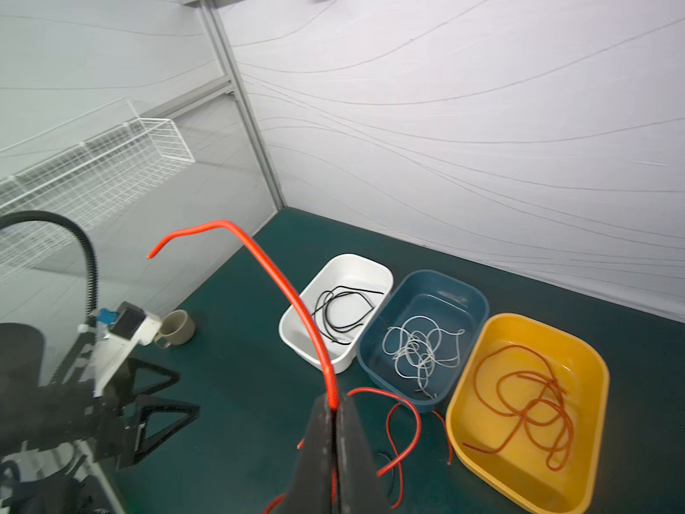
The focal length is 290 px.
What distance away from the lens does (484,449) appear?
44.0 cm

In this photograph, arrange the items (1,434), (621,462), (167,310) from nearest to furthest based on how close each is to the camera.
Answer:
(1,434)
(621,462)
(167,310)

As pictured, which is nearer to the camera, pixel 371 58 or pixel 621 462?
pixel 621 462

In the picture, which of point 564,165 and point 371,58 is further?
point 371,58

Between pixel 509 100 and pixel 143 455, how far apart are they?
674mm

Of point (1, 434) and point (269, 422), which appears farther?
point (269, 422)

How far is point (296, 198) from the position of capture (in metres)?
0.962

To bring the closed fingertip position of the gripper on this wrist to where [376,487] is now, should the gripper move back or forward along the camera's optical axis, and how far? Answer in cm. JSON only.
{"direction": "back", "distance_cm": 3.4}

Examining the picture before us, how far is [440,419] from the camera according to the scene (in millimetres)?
479

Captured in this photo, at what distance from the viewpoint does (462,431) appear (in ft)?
1.498

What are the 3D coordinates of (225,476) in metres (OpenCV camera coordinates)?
(-0.193, 0.337, 0.478)

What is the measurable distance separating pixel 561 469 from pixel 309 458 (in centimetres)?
50.8

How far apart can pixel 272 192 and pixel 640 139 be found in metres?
0.868

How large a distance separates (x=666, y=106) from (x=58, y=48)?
3.090 ft

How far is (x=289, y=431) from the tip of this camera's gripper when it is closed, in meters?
0.482

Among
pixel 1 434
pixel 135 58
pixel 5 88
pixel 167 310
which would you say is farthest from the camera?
pixel 167 310

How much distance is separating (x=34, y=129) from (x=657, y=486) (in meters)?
1.062

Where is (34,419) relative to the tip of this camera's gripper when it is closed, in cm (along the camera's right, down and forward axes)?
(-29.8, 10.1, 18.0)

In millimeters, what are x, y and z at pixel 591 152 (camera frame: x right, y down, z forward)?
(382, -151, 451)

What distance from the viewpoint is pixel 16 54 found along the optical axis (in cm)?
44.4

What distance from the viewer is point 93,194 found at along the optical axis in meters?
0.573

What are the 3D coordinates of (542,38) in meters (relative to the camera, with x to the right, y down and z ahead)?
(0.273, -0.282, 0.395)

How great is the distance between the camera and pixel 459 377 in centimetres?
46.4

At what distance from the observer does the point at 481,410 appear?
1.556 ft

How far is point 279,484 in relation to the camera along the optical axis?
45.8cm

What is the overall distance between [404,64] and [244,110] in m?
0.491

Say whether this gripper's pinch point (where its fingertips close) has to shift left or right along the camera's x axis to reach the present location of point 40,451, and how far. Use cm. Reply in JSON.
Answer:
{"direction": "left", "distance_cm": 30.4}
